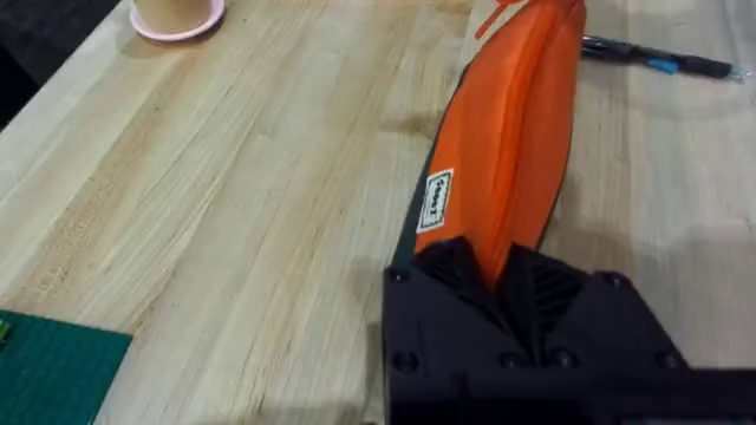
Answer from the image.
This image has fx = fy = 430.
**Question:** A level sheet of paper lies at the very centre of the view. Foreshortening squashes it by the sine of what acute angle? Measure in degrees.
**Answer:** 60

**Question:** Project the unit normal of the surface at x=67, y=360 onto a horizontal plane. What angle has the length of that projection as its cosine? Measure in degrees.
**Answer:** 88

